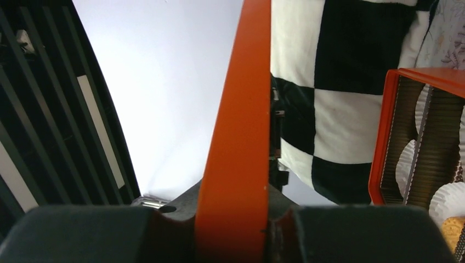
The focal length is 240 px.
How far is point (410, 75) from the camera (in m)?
0.256
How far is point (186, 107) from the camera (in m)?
0.826
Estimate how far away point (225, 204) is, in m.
0.074
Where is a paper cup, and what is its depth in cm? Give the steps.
Pixel: (406, 159)
Opposite edges: (398, 186), (410, 141)
Span in the image = sqrt((410 - 398)^2 + (186 - 141)^2) = 47 px
Real span: about 7.1 cm
Distance = focal length * real span / span in the image = 240 * 7.1 / 47 = 36.3 cm
